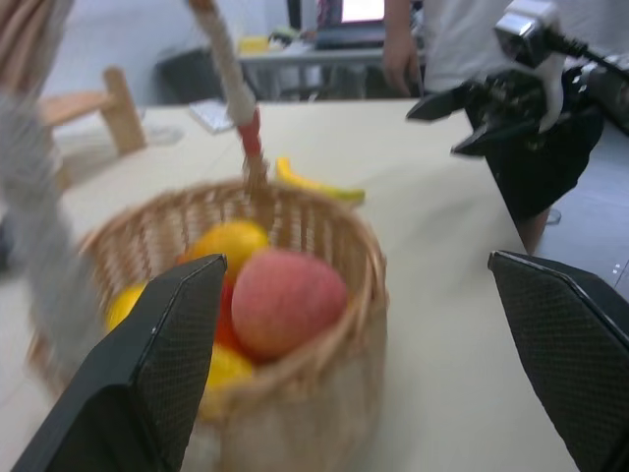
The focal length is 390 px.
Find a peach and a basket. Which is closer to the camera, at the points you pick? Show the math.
Peach: at (289, 295), depth ~ 21.0 cm
Basket: at (309, 408), depth ~ 16.5 cm
Comparison: 16.5 < 21.0
Answer: basket
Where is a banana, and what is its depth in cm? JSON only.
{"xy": [355, 196], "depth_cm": 45.2}
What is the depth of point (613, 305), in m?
0.067
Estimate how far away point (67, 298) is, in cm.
11.3
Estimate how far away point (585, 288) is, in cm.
7.0
